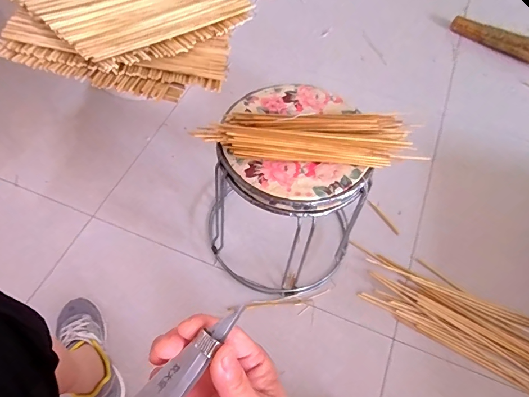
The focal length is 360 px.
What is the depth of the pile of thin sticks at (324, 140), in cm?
63.0
